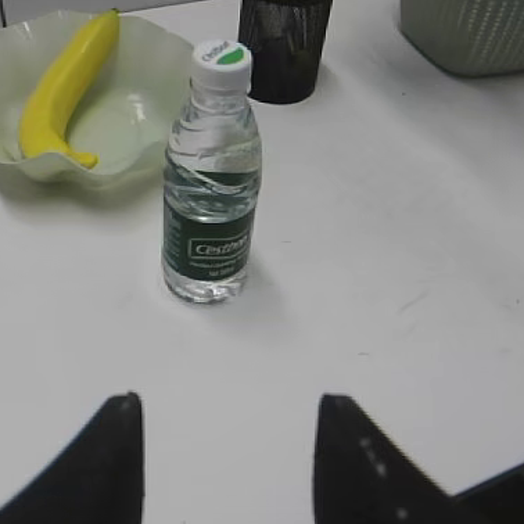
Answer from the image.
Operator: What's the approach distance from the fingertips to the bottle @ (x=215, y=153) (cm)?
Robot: Close to 26.4 centimetres.
